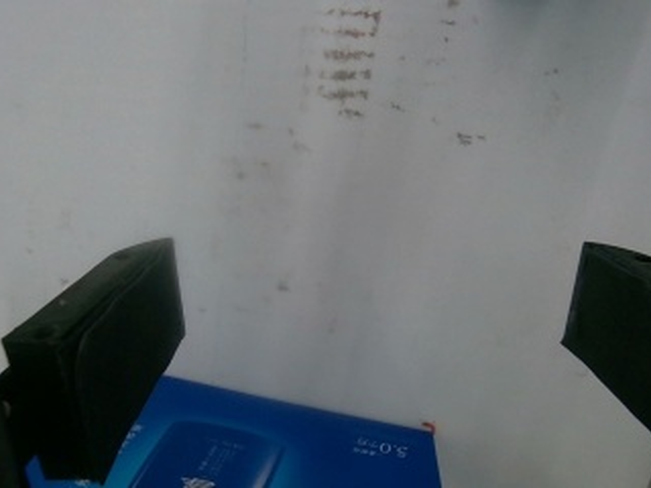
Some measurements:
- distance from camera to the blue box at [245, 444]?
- ~25.6 centimeters.
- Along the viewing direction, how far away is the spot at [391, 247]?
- ~27.1 centimeters.
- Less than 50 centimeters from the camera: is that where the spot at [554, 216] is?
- Yes.
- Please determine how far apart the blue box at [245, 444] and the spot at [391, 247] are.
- ~14.5 centimeters.
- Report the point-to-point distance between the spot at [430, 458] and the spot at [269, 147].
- ~21.2 centimeters.
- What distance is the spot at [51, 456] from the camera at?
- ~6.4 centimeters.
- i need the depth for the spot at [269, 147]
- ~27.0 centimeters.
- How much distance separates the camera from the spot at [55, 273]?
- ~30.2 centimeters.
